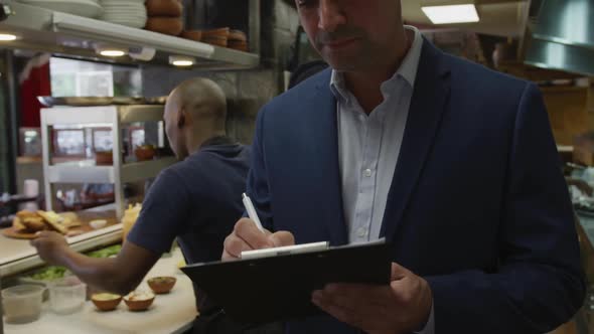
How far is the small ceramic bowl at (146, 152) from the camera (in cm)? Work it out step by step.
Edge pixels: (134, 152), (155, 152)
Real size ~ 12.4 cm
Size in pixels = 155 - 134 = 21 px
Focal length ~ 560 px
Depth = focal length * real size / size in pixels = 560 * 12.4 / 21 = 330.7 cm
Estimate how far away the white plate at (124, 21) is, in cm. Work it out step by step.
Edge pixels: (102, 17), (145, 24)
Real size ~ 18.7 cm
Size in pixels = sqrt((145 - 102)**2 + (24 - 17)**2) = 44 px
Depth = focal length * real size / size in pixels = 560 * 18.7 / 44 = 238.0 cm
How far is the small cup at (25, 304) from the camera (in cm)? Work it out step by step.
Edge pixels: (2, 304), (42, 304)
Real size ~ 15.7 cm
Size in pixels = 42 - 2 = 40 px
Depth = focal length * real size / size in pixels = 560 * 15.7 / 40 = 219.8 cm
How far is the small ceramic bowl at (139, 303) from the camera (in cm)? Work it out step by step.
Edge pixels: (123, 300), (154, 298)
Real size ~ 13.0 cm
Size in pixels = sqrt((154 - 123)**2 + (300 - 298)**2) = 31 px
Depth = focal length * real size / size in pixels = 560 * 13.0 / 31 = 234.8 cm
